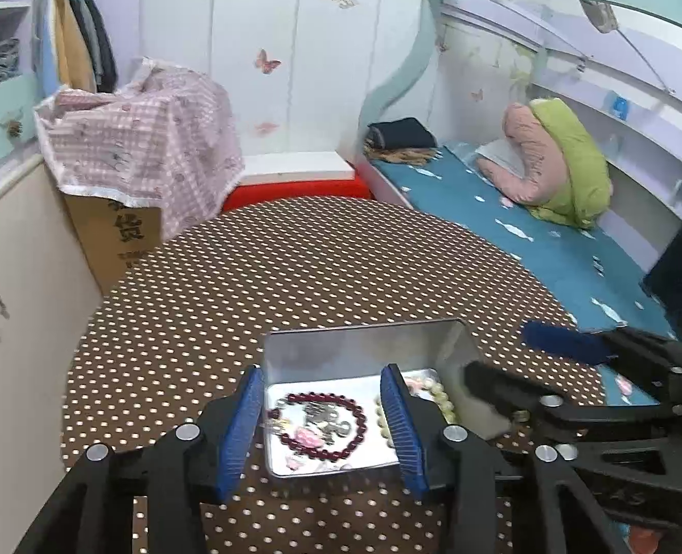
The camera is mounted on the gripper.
(1) Which object has the greater depth, point (342, 508) or point (458, 186)?
Solution: point (458, 186)
(2) Hey, which is nearer the camera, point (579, 276) or point (432, 288)?
Solution: point (432, 288)
(3) How far away does point (375, 490) sit from the point where this was shot?
Solution: 0.185 metres
(4) Tell me the distance from the viewpoint to point (81, 413).
Solution: 0.186 metres
(5) How far is point (458, 186) away from point (579, 276)?
Solution: 0.687 metres
